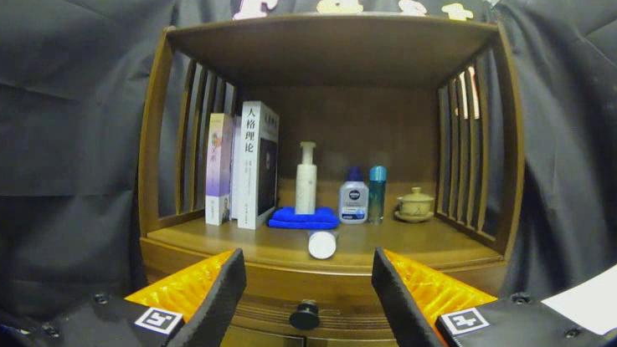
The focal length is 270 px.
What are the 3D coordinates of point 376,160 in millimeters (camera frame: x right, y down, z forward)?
(168, -34, 665)

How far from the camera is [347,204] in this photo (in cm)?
56.5

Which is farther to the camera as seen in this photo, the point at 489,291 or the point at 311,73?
the point at 311,73

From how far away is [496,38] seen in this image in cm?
31.3

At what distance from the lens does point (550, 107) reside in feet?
2.724

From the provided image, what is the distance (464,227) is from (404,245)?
13.8cm

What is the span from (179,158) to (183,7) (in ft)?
4.251

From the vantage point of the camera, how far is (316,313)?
31.4cm

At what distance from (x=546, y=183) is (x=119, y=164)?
5.206ft

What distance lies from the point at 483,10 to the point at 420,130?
5.108 feet

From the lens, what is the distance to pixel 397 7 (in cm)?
129.6

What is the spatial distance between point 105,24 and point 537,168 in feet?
6.069

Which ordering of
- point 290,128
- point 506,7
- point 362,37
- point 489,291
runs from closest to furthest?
point 489,291 → point 362,37 → point 290,128 → point 506,7

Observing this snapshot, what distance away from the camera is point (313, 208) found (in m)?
0.583

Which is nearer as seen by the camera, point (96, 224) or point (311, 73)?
point (311, 73)

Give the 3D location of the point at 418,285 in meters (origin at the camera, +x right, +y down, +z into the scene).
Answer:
(0.048, 0.059, 0.107)

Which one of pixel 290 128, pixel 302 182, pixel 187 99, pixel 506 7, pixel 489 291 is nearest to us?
pixel 489 291

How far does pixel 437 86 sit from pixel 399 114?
0.432 feet

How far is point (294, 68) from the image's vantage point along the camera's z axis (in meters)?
0.562

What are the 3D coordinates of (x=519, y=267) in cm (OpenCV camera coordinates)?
(84.2, 47.8, 80.5)

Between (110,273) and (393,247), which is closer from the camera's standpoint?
(393,247)

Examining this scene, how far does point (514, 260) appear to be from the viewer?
33.19 inches

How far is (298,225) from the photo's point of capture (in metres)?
0.518
